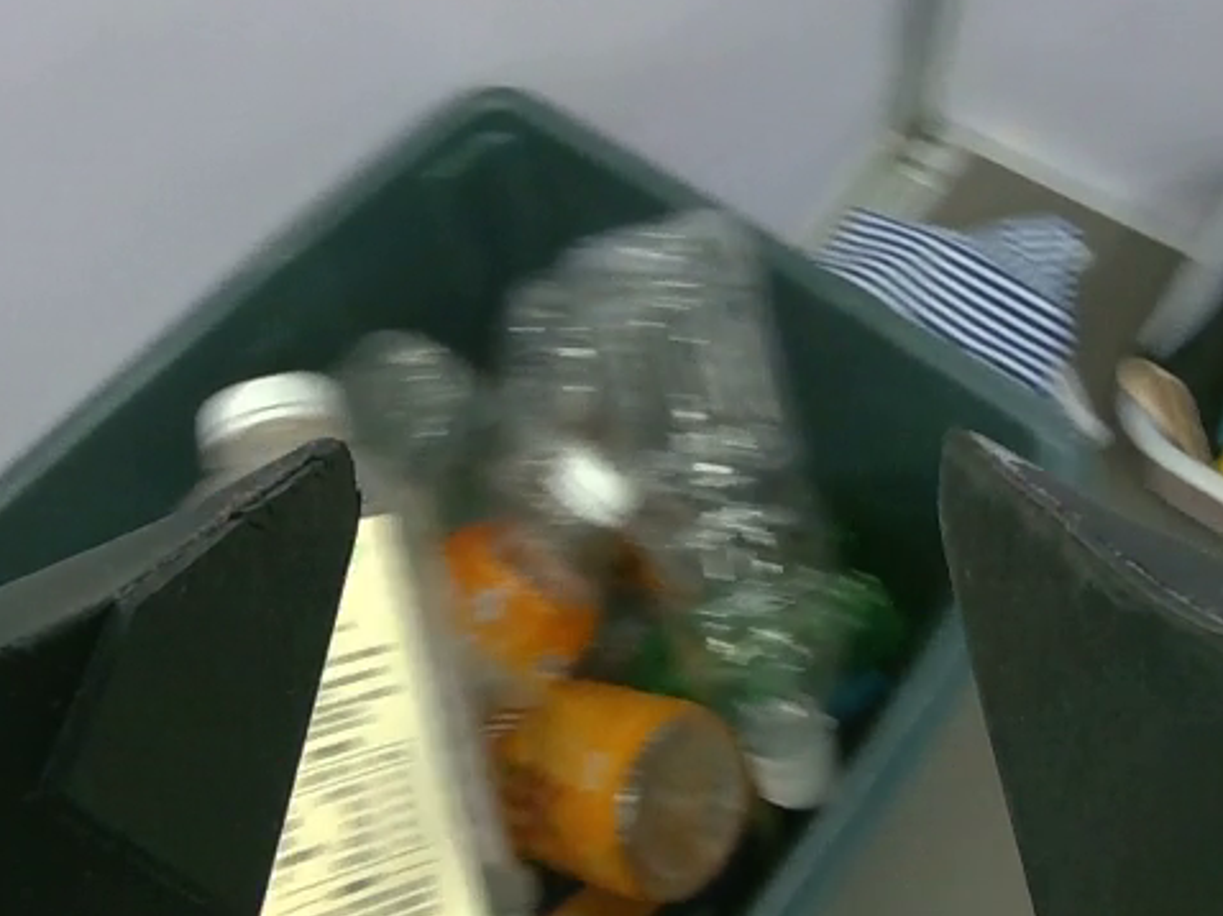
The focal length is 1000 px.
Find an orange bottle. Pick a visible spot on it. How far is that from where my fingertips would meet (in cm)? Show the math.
Where the fingertips would meet: pixel (643, 458), depth ≈ 14.9 cm
Orange bottle: pixel (599, 776), depth ≈ 32.3 cm
Forward = object depth - fingertip depth = 32.3 - 14.9 = 17.4 cm
Right of the fingertips ≈ -1.3 cm
Down from the fingertips ≈ 12.6 cm
Distance = √(forward² + right² + down²) = √(17.4² + (-1.3)² + 12.6²) = 21.5 cm
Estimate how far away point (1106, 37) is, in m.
0.675
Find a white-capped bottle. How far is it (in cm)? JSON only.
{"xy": [272, 410], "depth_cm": 32.3}
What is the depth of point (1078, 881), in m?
0.100
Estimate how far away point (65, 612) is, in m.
0.083
